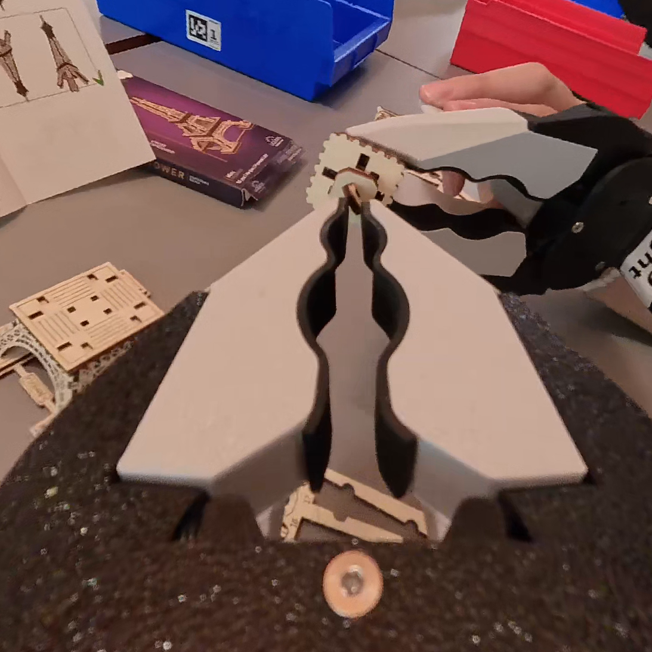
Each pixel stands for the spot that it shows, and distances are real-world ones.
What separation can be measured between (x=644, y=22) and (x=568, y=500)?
1.223m

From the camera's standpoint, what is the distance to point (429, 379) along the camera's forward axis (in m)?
0.079

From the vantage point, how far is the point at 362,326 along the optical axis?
1.015 feet

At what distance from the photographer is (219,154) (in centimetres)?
36.0

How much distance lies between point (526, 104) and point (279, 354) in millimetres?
179

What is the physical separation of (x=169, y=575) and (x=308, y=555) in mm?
15

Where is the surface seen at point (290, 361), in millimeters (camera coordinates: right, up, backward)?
(-6, -5, -84)

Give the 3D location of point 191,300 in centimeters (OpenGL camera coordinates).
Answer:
(-2.6, 0.6, -9.8)

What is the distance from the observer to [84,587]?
60mm

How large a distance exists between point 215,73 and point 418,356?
497 millimetres

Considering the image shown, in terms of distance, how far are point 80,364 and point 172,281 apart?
0.096 m

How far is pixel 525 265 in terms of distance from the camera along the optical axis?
8.46 inches

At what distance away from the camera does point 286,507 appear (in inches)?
9.02

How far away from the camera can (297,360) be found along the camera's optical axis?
8.3 centimetres

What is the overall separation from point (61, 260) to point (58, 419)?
25.0cm

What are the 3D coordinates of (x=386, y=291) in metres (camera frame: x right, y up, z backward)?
(0.013, 0.008, -0.102)

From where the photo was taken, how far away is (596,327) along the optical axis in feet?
1.158

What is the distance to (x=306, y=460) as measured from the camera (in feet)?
0.248
